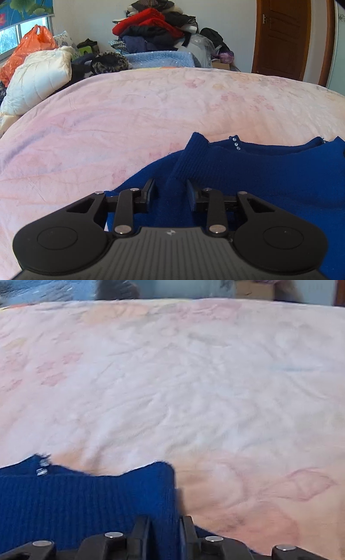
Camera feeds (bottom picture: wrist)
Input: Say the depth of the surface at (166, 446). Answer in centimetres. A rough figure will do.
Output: 22 centimetres
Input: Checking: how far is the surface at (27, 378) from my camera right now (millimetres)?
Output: 307 millimetres
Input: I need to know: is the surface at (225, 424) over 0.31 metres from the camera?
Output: no
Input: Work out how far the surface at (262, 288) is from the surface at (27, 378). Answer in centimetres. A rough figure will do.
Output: 161 centimetres
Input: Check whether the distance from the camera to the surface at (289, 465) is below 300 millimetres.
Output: yes
